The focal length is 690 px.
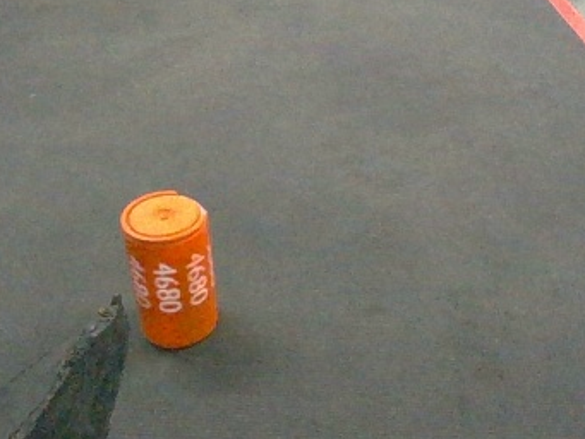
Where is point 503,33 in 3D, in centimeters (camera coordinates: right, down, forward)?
(27.5, -24.3, 87.7)

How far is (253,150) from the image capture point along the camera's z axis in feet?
1.990

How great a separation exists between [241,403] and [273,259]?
0.124 m

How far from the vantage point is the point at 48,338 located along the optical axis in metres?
0.414

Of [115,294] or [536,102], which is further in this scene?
[536,102]

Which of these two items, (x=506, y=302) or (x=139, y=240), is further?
(x=506, y=302)

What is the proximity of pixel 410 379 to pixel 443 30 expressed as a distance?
62.0 centimetres

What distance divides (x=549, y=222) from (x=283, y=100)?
30.2 cm

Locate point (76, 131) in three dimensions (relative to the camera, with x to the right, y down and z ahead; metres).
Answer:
(-0.198, -0.082, 0.640)

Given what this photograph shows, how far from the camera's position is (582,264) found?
46.9 cm

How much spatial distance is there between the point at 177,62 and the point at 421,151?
32.4 cm

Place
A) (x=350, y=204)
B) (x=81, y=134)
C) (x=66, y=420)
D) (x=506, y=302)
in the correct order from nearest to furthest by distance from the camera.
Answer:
(x=66, y=420) → (x=506, y=302) → (x=350, y=204) → (x=81, y=134)

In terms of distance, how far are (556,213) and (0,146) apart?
0.471 m

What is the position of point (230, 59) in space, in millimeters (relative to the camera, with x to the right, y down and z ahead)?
(-71, -186, 794)

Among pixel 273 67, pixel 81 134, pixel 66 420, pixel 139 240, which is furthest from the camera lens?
pixel 273 67

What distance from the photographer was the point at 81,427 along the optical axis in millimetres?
90

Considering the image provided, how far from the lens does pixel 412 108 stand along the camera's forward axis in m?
0.681

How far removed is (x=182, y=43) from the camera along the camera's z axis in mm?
837

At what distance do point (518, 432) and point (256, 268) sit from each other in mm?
194

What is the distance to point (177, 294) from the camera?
0.381 metres

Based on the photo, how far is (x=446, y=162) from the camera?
59.0cm

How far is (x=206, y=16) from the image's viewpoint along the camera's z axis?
920mm

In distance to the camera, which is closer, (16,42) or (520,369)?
(520,369)
